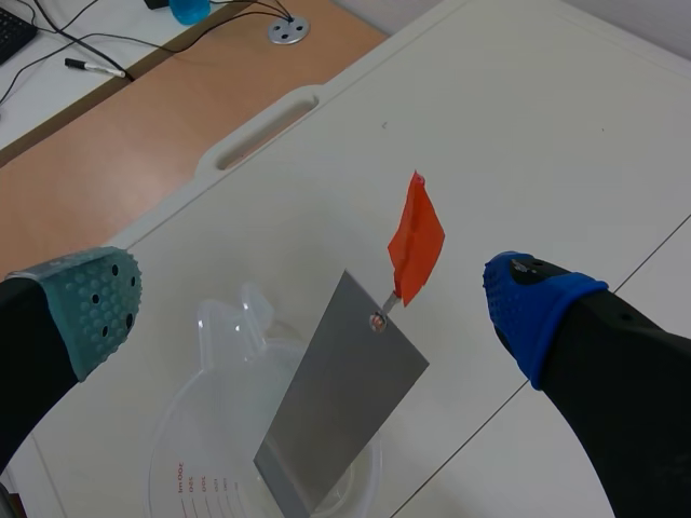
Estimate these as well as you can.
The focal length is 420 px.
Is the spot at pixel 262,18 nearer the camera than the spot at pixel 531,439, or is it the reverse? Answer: The spot at pixel 531,439.
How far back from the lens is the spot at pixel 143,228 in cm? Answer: 32.3 cm.
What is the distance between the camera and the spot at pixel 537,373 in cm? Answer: 9.3 cm.
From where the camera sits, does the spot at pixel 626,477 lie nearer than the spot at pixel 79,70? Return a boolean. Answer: True
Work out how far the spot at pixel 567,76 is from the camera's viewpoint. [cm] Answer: 33.5 cm.
